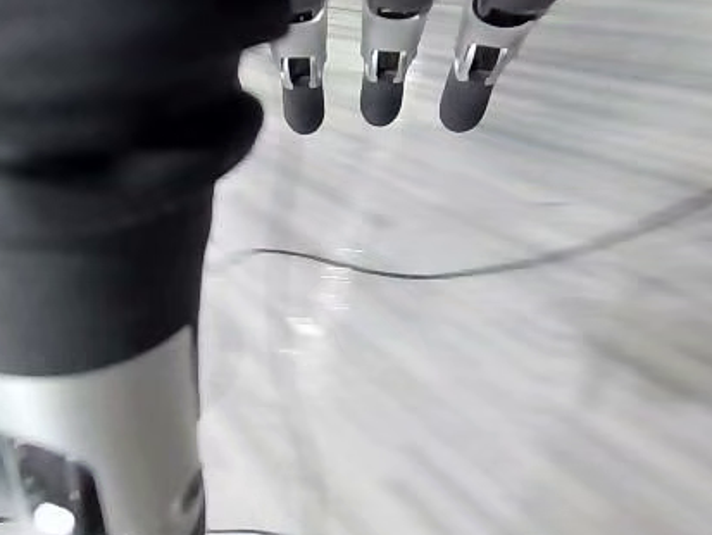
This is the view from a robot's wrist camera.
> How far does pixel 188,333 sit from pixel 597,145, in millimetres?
242
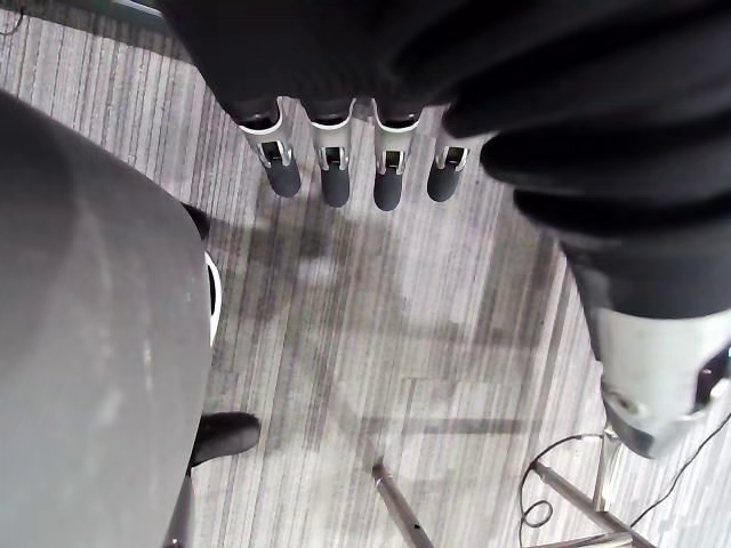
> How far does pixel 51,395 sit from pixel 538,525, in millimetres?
989
